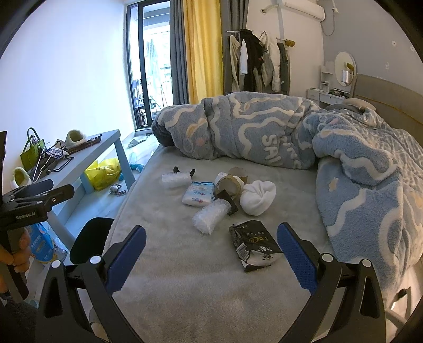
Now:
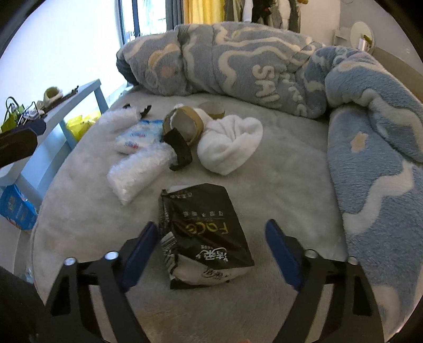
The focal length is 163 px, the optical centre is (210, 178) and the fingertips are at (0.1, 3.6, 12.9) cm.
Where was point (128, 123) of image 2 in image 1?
[184, 183]
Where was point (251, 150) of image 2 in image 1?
[271, 200]
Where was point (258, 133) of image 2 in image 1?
[274, 190]
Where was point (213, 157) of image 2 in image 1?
[252, 206]
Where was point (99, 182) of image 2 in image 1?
[178, 224]
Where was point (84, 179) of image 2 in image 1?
[164, 222]
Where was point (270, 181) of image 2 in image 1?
[282, 216]
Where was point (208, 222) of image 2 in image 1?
[258, 236]
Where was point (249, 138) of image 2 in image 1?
[270, 194]
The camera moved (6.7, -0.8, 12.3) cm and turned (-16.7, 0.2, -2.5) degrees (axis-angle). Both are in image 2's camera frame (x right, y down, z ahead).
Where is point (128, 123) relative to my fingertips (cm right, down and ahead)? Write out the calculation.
Same point in image 1: (184, 183)
Lens distortion: too large to triangulate
Estimated depth ≈ 21.0 cm
Right of the camera ≈ -12.3 cm
Down from the camera ≈ -8.2 cm
Offset = (right, down, depth) − fingertips = (-12.3, -8.2, 21.0) − (0.1, 3.6, 12.9) = (-12.4, -11.8, 8.1) cm
Between the fingers? no
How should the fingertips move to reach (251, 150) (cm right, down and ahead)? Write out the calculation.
Same point in image 1: (271, 200)
Lens distortion: too large to triangulate
Estimated depth ≈ 14.8 cm
Right of the camera = (x − centre x) × depth ÷ focal length = (251 − 210) × 14.8 ÷ 163 = 3.7 cm
Down from the camera = (y − centre y) × depth ÷ focal length = (150 − 178) × 14.8 ÷ 163 = -2.5 cm
Offset = (right, down, depth) − fingertips = (3.7, -2.5, 14.8) − (0.1, 3.6, 12.9) = (3.6, -6.1, 1.9) cm
Between the fingers? no
